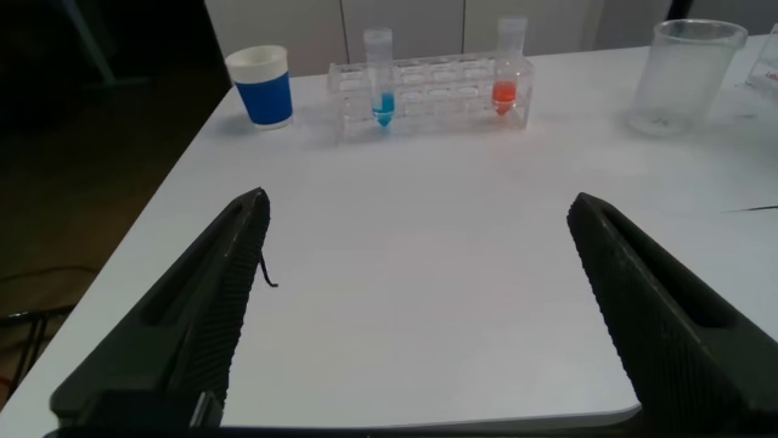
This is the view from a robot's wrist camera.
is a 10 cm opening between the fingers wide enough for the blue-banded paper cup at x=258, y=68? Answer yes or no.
Yes.

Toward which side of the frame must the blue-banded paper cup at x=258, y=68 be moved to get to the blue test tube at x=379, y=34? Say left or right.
Right.

